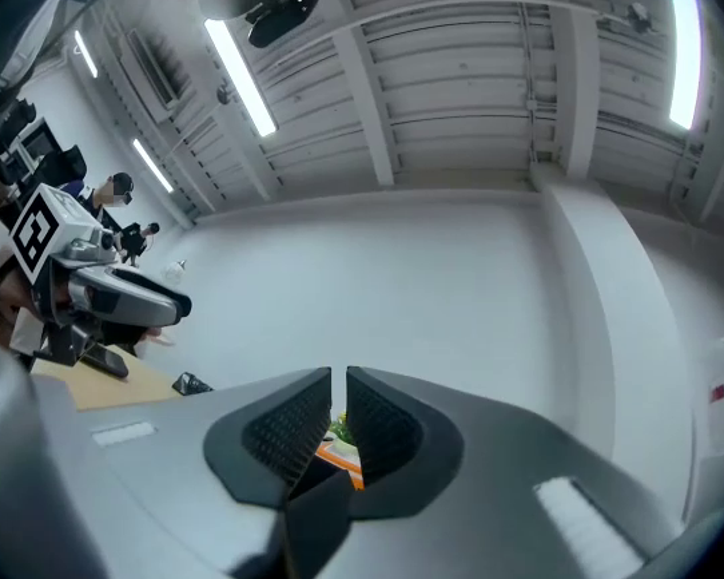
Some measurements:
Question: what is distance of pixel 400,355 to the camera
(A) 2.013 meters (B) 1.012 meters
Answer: B

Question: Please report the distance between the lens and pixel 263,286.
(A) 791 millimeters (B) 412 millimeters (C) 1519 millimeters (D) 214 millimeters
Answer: C

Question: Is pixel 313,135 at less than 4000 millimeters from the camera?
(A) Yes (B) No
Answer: A

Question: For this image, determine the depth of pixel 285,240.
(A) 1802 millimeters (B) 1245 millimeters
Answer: A

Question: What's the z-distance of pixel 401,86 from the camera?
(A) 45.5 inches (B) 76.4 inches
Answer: A

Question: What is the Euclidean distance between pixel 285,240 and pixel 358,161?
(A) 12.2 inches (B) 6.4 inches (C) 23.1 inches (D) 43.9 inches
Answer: D

